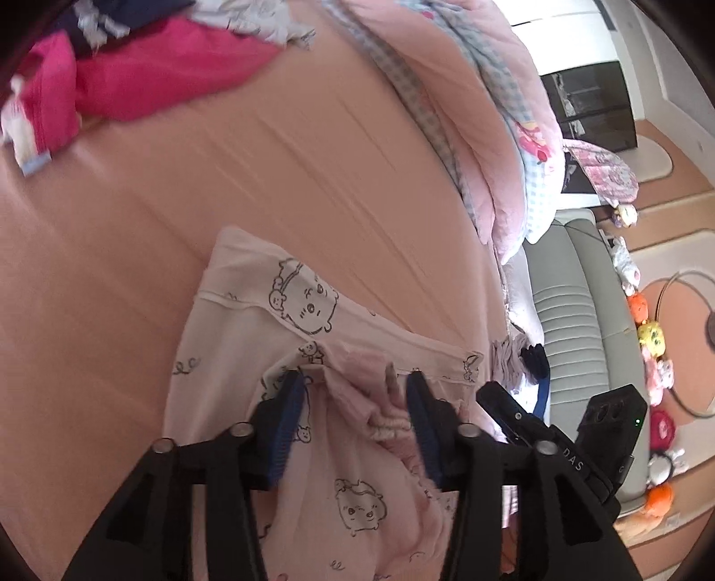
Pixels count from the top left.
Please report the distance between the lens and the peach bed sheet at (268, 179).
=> 0.149 meters
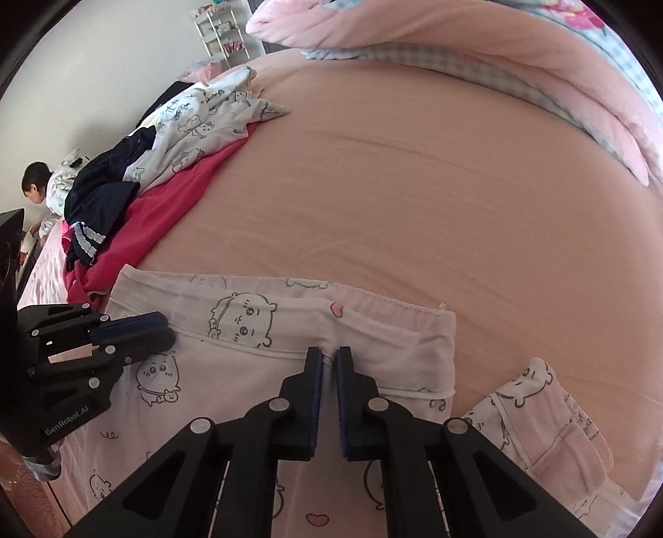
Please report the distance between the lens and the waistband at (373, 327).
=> 0.124 meters
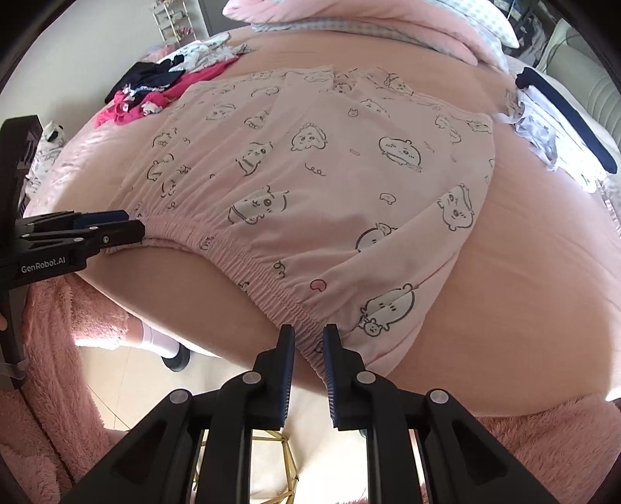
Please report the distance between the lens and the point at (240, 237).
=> 0.148 meters
